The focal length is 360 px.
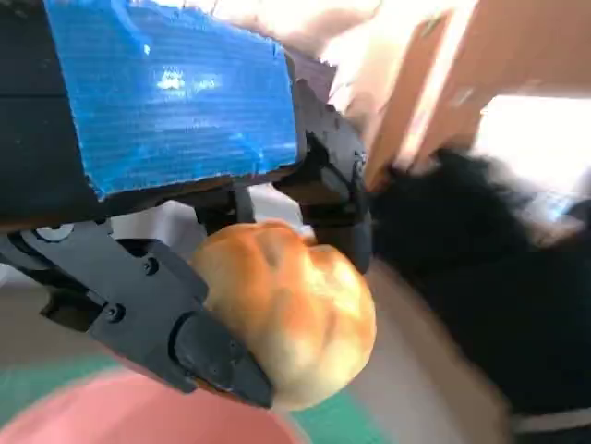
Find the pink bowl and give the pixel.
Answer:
(130,417)

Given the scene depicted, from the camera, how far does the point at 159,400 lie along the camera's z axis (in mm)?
279

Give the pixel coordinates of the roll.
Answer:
(291, 324)
